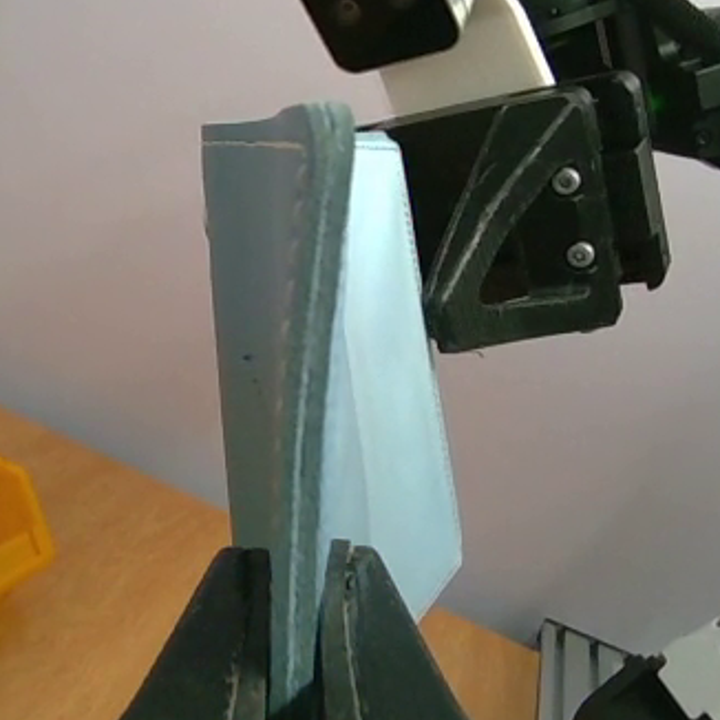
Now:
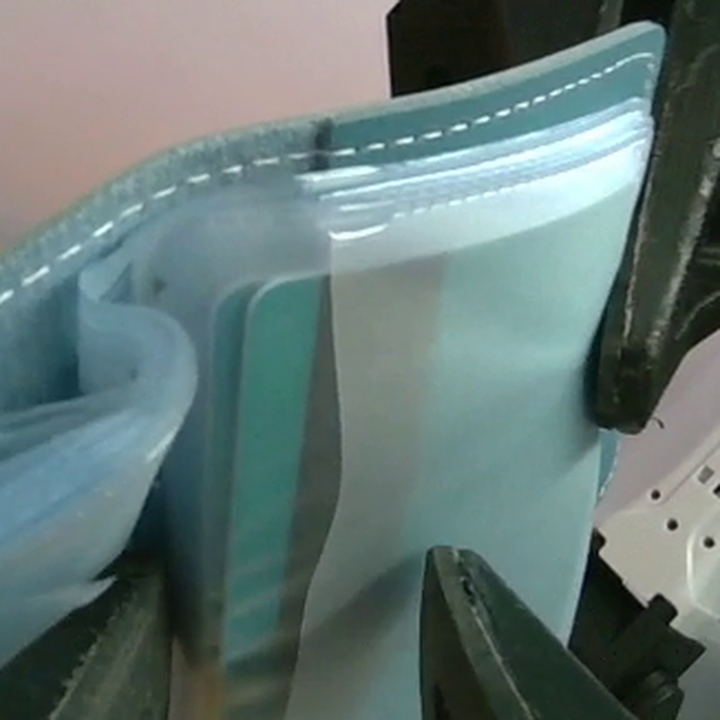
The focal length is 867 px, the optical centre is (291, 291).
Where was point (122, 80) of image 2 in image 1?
[137, 253]
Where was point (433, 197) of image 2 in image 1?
moved
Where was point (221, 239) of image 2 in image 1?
moved
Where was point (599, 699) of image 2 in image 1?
on the gripper
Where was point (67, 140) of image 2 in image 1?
[89, 314]
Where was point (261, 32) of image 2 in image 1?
hidden
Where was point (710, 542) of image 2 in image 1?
out of view
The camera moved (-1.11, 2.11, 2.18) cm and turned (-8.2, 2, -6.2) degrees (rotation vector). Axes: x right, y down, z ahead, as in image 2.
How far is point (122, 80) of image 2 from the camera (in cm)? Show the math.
Match in image 1: (137, 253)
Lens distortion: small
With the camera's turn undone = (137, 253) rotated by (8.2, -2, 6.2) degrees = (114, 108)
Disparity in y = 108 − 80 = 28 px
Pixels from centre = 108 − 291 = -183 px
Depth = (focal length × move down − pixels from centre × move ahead) ÷ disparity = (867 × 2.11 − (-183) × 2.18) ÷ 28 = (1829.37 − (-398.94)) ÷ 28 = 2228.31 ÷ 28 = 79.6 cm
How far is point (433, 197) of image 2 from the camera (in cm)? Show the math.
Match in image 1: it moved, so can't triangulate
Estimated depth ≈ 8.0 cm
